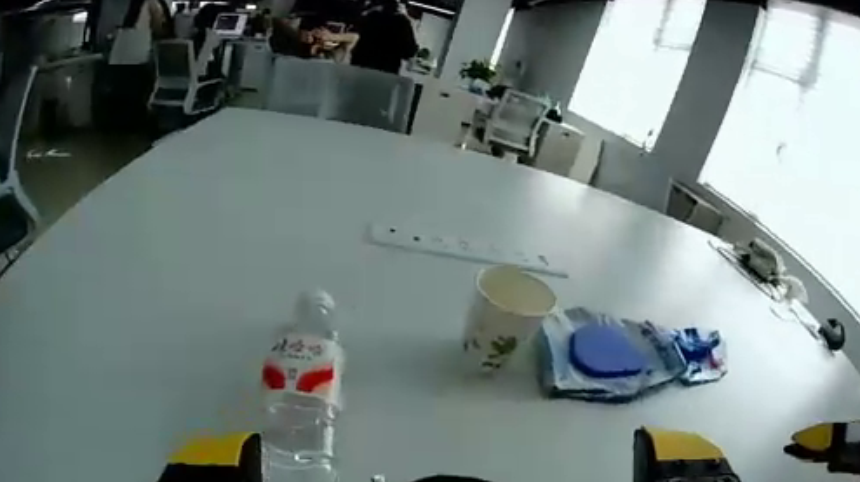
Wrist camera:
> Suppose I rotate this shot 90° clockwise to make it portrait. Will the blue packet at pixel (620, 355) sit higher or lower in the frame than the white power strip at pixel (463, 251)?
lower
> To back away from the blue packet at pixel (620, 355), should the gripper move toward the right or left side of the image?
left
